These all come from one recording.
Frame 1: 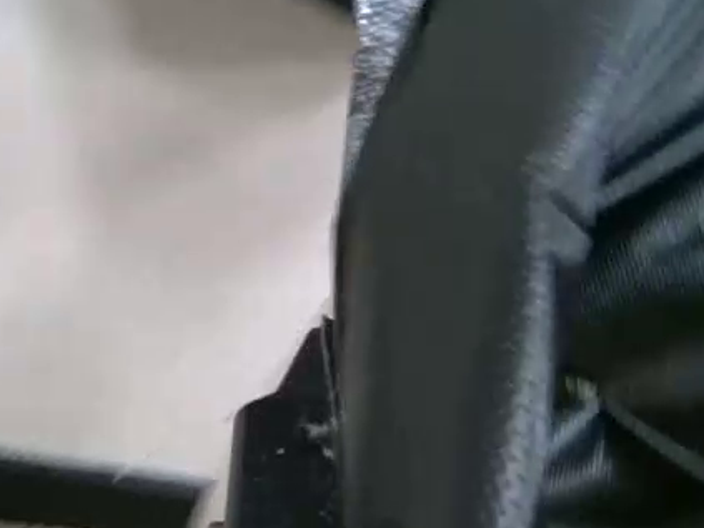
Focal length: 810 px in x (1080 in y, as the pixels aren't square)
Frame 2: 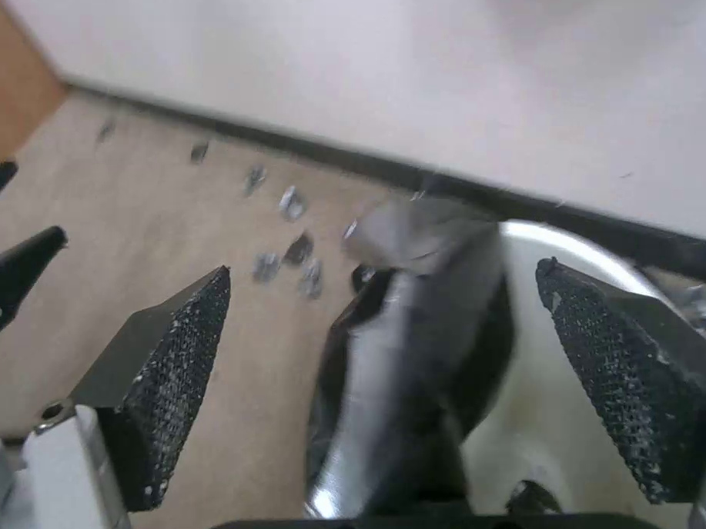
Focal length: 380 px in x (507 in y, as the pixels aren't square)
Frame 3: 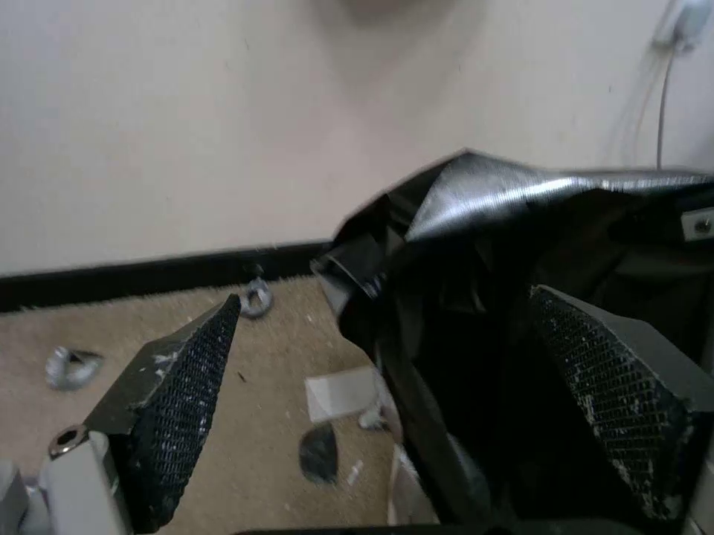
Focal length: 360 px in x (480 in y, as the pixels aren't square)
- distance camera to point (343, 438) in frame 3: 47.0 centimetres
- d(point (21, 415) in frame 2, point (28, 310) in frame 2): 21.3 centimetres
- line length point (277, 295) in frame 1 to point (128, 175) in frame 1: 13.0 centimetres
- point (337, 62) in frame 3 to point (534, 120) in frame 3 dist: 32.6 centimetres
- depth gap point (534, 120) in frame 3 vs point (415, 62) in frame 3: 9.0 centimetres
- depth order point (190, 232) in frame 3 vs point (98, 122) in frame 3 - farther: point (190, 232) in frame 3
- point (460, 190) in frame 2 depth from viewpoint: 64.7 centimetres
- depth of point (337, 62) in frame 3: 45.8 centimetres
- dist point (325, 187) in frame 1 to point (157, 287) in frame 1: 12.0 centimetres
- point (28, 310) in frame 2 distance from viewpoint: 78.0 centimetres
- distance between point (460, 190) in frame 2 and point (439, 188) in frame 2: 4.2 centimetres
